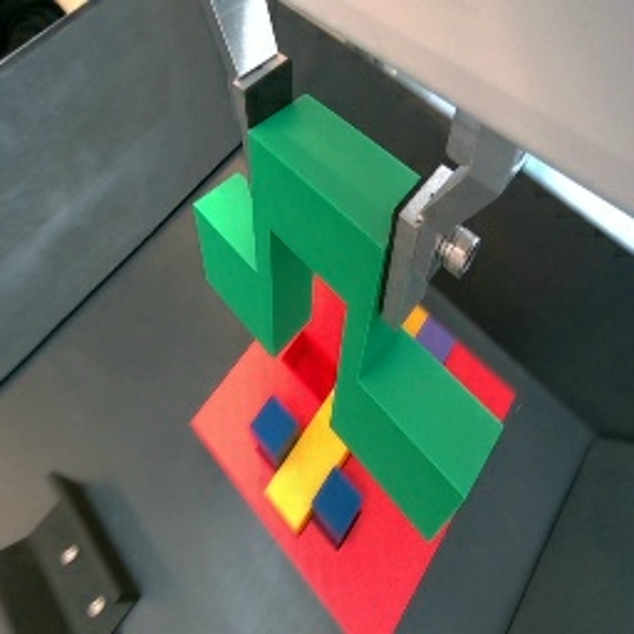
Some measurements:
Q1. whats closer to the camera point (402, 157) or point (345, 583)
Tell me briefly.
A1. point (345, 583)

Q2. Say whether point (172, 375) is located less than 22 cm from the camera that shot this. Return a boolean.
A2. false

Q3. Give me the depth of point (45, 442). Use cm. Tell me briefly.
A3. 43.7 cm from the camera.

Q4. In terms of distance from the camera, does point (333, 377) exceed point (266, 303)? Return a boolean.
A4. true

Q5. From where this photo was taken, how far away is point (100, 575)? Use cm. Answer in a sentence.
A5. It's 34.4 cm away.

